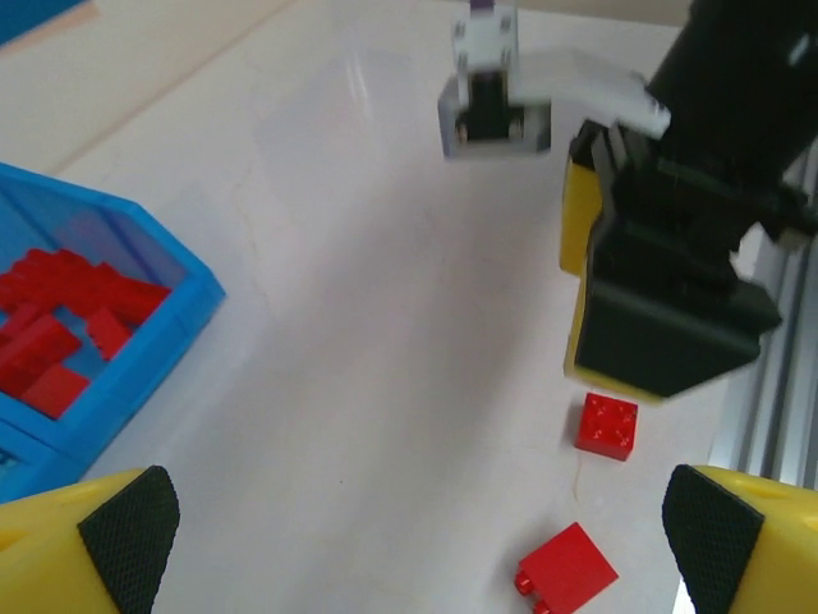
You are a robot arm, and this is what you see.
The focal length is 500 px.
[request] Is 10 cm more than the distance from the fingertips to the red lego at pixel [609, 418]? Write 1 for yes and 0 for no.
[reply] 0
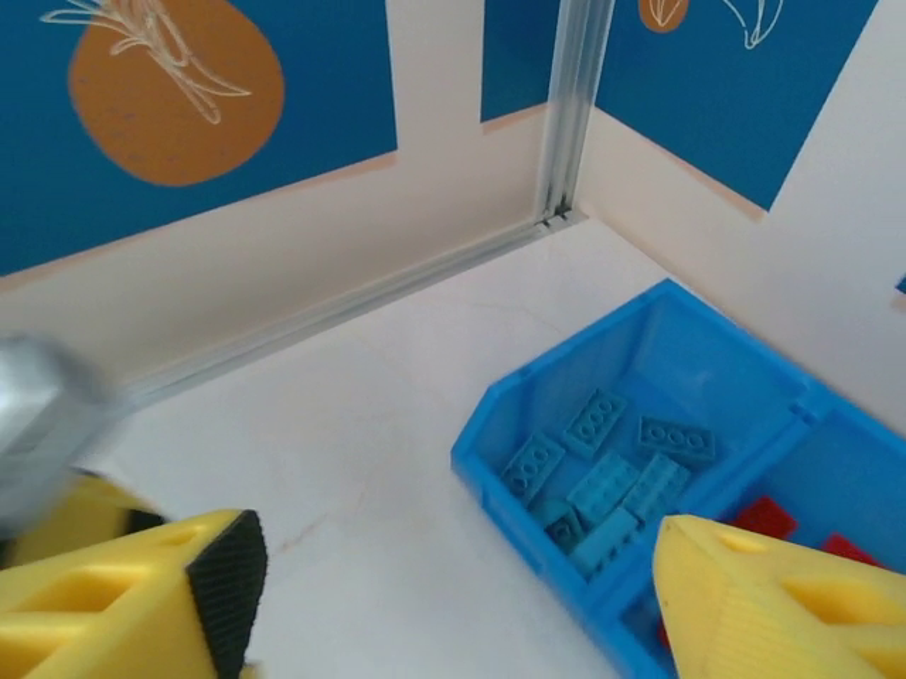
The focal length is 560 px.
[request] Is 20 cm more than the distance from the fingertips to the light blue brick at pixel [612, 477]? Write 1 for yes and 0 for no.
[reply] 0
